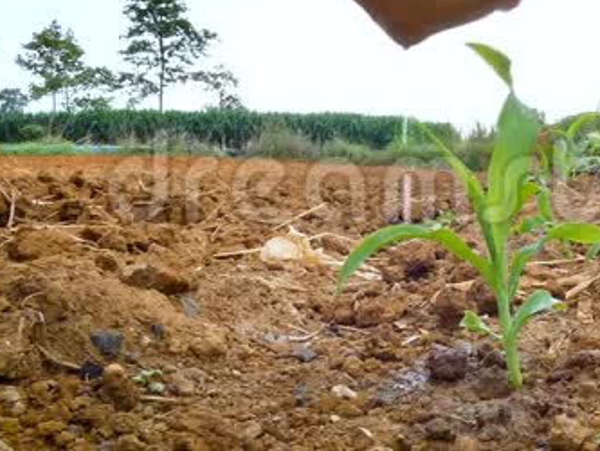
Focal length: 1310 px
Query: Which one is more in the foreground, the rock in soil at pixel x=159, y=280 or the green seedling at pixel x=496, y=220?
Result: The green seedling
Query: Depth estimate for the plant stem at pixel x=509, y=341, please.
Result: 634 millimeters
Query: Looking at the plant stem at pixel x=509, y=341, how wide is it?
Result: 6 millimeters
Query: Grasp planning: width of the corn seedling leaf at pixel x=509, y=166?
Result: 20 millimeters
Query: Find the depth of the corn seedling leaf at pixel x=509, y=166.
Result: 651 millimeters
